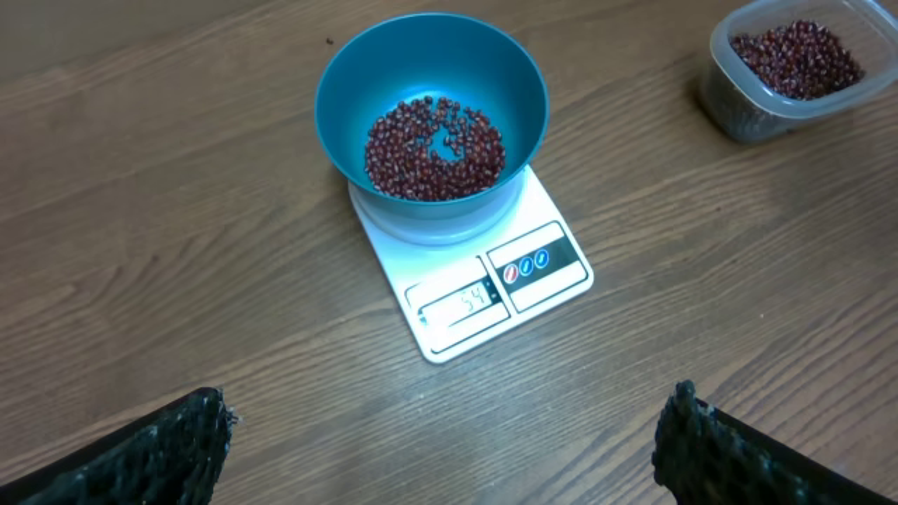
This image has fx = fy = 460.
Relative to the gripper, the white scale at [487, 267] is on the right.
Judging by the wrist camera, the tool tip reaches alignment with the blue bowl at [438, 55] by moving up.
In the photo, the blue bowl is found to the left of the gripper.
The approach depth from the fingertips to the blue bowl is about 34.2 cm.
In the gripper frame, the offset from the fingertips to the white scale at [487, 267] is 3.0 cm to the right, 9.9 cm down and 25.3 cm forward.
